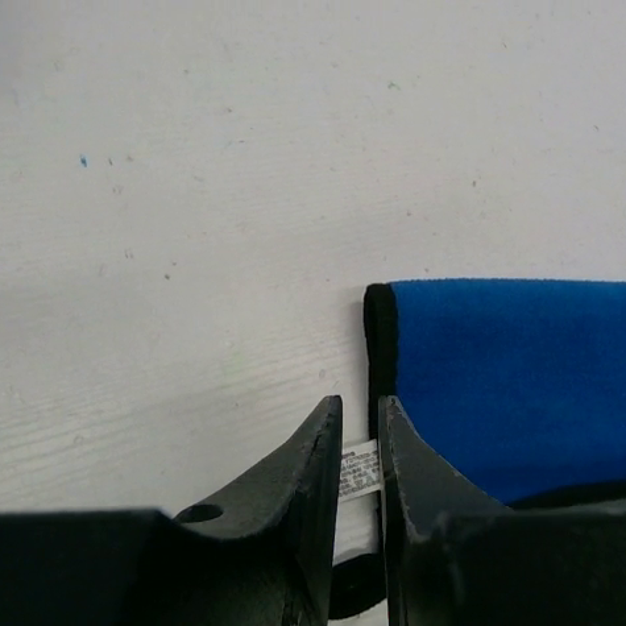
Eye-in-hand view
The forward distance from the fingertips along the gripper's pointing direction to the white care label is 2 cm.
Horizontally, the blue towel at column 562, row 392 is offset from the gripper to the right.
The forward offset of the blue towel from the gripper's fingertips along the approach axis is 6 cm.
